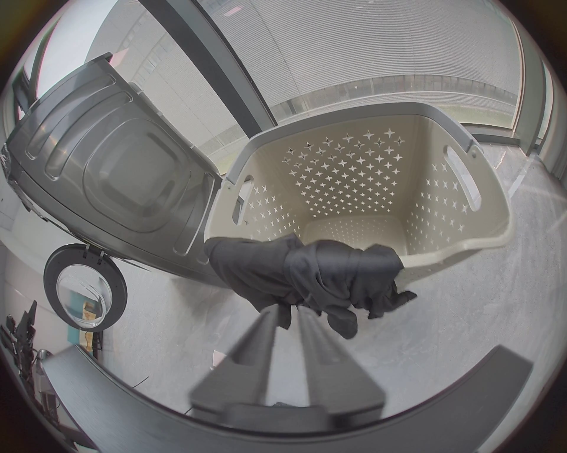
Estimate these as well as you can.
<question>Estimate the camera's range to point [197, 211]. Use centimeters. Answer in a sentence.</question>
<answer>Point [197, 211] appears at a camera distance of 44.4 cm.</answer>
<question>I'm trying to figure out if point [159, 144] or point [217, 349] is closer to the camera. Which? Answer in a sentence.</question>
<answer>Measured from the camera, the closer of point [159, 144] and point [217, 349] is point [159, 144].</answer>
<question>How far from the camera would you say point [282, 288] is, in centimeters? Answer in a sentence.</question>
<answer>Point [282, 288] sits 17.5 cm from the camera.</answer>
